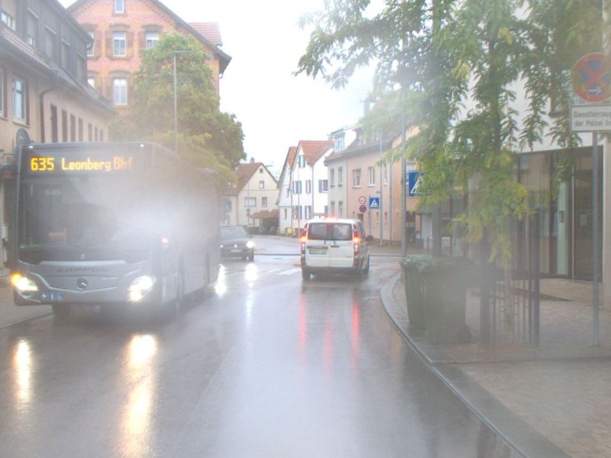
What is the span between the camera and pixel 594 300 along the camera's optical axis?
17.8 meters

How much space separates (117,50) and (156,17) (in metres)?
3.35

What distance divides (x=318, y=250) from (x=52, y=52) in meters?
14.2

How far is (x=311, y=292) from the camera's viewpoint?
31309 mm

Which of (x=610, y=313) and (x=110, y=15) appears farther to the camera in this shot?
(x=110, y=15)

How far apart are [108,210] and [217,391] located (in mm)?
7893

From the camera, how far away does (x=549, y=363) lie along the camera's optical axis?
39.2ft

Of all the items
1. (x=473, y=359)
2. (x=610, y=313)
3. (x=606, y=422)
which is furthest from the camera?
(x=610, y=313)

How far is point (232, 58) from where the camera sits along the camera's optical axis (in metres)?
68.9

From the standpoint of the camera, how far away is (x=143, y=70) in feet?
212

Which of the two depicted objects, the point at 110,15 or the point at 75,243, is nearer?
the point at 75,243

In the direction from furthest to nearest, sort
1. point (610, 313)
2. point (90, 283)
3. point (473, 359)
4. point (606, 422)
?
point (90, 283), point (610, 313), point (473, 359), point (606, 422)

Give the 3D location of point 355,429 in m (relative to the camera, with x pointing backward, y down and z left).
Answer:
(-8.27, 1.53, -0.40)

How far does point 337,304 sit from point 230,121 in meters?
32.6

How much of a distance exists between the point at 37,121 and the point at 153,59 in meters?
31.4

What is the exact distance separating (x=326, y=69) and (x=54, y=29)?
90.7 feet

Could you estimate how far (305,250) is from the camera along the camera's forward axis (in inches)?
1239

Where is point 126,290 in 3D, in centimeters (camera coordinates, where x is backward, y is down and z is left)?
(-1707, 97, 297)

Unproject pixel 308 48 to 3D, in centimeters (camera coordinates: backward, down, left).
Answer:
(-1285, -213, -3)

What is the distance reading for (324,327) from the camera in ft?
103

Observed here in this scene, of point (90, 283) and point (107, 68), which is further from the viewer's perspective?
point (107, 68)

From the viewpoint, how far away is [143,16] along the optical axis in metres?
68.5

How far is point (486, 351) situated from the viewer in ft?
42.1
